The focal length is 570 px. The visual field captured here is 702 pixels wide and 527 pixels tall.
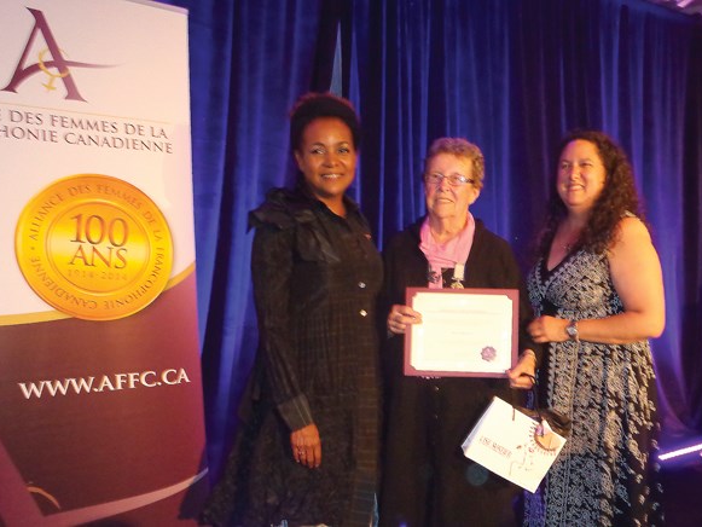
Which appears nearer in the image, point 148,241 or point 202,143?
point 148,241

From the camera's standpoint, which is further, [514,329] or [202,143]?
[202,143]

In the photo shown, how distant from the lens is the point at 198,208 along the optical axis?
283 cm

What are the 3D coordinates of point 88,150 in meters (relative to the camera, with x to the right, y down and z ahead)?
(-1.04, -0.45, 2.25)

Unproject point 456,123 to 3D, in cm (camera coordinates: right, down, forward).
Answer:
(65, -86, 350)

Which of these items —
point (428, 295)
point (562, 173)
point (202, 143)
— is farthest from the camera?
point (202, 143)

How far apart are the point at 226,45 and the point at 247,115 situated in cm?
35

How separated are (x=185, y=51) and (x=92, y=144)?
0.56 metres

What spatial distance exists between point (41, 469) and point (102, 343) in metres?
0.53

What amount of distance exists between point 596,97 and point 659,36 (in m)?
0.97

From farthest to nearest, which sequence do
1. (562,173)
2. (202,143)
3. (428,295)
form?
(202,143), (562,173), (428,295)

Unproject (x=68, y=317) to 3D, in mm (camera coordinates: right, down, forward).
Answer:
(-1121, 213, 2261)

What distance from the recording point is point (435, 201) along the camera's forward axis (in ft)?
6.43

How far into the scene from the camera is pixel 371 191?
3.20m

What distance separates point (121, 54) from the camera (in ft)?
7.53

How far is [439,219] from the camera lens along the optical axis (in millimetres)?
1994

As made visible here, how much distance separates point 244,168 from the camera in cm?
292

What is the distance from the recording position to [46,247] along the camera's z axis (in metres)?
2.18

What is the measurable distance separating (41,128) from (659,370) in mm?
4709

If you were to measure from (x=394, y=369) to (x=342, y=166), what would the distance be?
0.73 m

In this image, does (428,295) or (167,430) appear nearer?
(428,295)

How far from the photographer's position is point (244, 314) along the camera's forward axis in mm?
2965

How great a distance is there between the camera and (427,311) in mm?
1852
